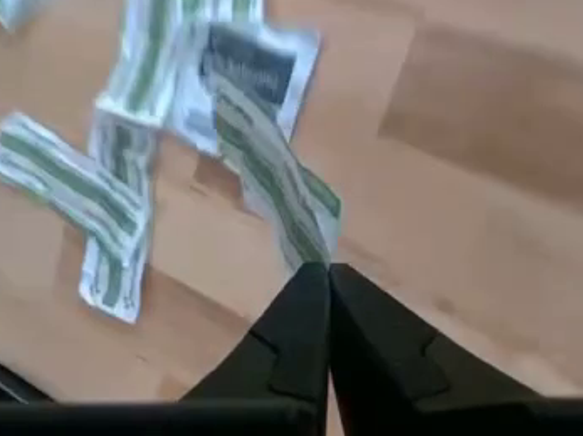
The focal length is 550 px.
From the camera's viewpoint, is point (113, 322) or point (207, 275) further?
point (113, 322)

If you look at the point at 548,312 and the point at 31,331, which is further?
the point at 31,331

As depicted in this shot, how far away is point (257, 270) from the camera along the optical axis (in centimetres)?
21.4

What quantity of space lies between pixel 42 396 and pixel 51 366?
0.065 feet

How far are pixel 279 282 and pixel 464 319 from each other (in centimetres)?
6.8

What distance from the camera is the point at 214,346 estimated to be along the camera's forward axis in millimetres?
229

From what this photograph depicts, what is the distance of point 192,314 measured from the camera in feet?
0.756

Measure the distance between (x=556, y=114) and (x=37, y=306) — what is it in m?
0.240

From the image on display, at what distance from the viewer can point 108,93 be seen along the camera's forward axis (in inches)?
8.82

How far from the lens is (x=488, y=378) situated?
63 millimetres

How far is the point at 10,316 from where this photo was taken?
0.898ft

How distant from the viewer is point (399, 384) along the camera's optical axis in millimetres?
63

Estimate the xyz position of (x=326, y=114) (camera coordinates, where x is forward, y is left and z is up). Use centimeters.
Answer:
(19.1, -1.2, 3.7)

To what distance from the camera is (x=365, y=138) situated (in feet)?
0.618

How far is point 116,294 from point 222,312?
5.4 centimetres

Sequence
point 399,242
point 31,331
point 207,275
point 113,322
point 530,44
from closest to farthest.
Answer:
point 530,44
point 399,242
point 207,275
point 113,322
point 31,331

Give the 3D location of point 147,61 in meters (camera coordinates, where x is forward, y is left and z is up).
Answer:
(0.213, 0.058, 0.063)

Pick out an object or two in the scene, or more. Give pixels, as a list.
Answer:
- white-and-green strip (304,238)
